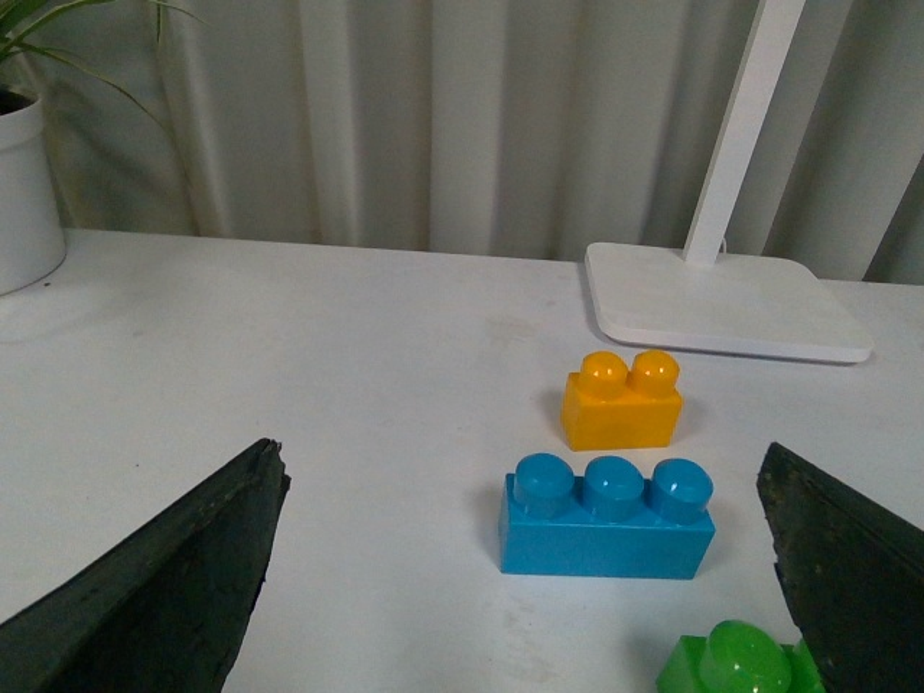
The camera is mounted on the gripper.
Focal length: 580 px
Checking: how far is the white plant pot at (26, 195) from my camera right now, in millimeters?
Approximately 469 mm.
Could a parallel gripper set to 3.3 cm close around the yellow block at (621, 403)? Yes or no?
No
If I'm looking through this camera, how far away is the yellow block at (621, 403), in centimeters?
Roughly 33.9 cm from the viewpoint.
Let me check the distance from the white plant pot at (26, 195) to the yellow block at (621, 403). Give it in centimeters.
approx 49.6 cm
